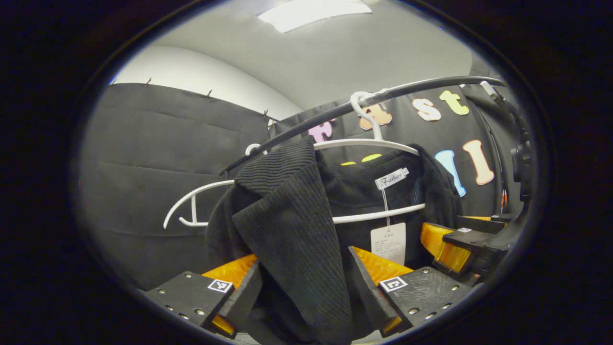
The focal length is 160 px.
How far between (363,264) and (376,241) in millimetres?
80

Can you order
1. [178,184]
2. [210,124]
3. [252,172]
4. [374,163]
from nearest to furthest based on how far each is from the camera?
[252,172], [374,163], [178,184], [210,124]

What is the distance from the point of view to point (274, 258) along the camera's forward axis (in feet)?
0.326

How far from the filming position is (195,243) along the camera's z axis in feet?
2.087

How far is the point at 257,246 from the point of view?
0.341 feet

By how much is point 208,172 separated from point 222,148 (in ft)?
0.737

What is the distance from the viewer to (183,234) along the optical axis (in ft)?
1.972

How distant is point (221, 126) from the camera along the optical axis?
37.95 inches

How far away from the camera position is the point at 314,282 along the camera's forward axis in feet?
0.264

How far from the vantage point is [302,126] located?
26.2cm

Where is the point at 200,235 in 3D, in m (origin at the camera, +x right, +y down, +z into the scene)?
(-0.624, 0.417, 0.681)

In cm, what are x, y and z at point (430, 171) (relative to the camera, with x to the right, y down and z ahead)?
(16.9, -0.3, 16.0)

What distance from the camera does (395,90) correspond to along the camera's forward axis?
0.166m

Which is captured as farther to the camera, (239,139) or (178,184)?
(239,139)

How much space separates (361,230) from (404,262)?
97mm

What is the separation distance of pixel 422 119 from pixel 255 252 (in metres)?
1.079

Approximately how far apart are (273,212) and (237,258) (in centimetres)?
7.3

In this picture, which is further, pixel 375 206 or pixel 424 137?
pixel 424 137

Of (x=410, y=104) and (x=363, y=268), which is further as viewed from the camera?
(x=410, y=104)

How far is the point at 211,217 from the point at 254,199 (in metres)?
0.060

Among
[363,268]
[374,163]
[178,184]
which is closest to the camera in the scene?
[363,268]

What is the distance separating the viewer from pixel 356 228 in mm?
167

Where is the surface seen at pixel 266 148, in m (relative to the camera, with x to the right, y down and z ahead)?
(-0.089, -0.063, 0.326)
